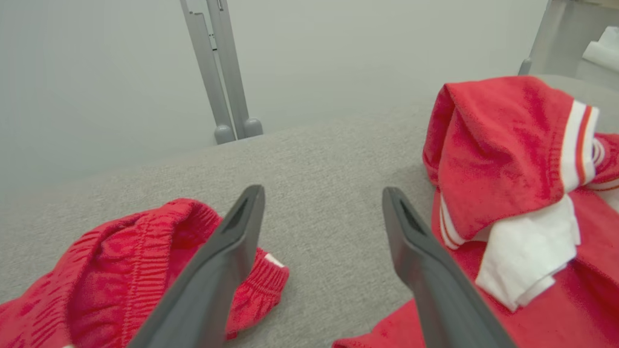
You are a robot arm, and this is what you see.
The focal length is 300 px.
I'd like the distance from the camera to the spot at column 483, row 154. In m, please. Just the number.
0.183

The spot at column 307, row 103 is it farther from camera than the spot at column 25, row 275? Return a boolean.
True

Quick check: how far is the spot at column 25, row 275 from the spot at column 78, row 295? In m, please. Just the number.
0.160

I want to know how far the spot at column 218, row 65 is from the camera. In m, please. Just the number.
0.615

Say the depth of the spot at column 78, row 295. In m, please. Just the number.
0.119

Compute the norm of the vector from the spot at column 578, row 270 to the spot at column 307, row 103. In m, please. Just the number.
0.641

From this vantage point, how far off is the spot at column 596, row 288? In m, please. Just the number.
0.158

